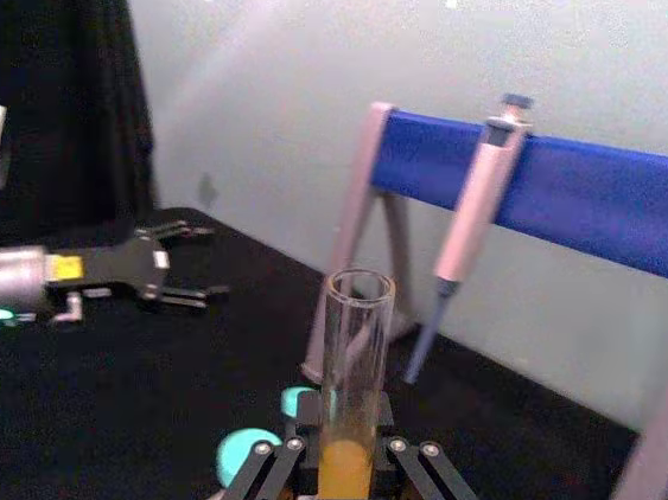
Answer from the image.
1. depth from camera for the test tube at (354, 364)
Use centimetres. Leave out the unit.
11.7
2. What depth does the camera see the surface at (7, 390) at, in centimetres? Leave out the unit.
43.6
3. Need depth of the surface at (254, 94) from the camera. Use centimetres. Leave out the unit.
70.5
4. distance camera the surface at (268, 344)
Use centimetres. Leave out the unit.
52.9
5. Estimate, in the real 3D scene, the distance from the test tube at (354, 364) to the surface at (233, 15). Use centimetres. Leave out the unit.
70.1
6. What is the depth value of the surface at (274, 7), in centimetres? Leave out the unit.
62.7
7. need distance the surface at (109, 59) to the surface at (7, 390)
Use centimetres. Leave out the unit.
68.8
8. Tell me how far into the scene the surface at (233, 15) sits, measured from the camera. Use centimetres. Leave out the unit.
68.8
